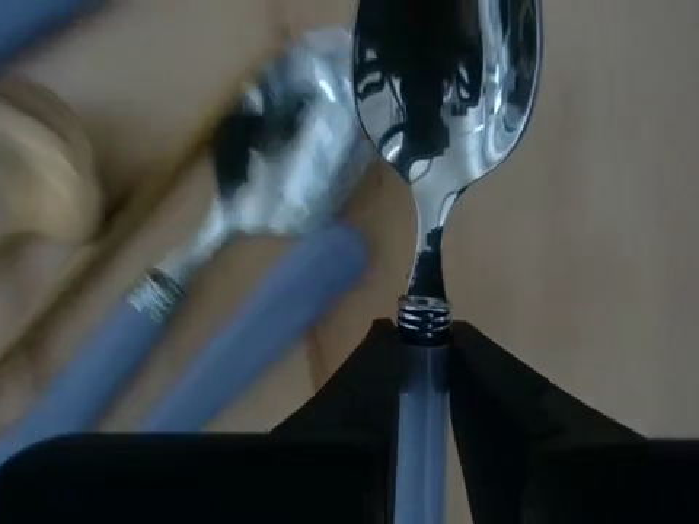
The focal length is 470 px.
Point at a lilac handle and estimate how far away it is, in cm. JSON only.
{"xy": [318, 271], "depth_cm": 12.4}
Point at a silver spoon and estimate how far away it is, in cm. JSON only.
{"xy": [447, 53], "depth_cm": 8.5}
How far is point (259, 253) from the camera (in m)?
0.127
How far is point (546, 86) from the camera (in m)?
0.121
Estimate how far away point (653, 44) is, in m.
0.119
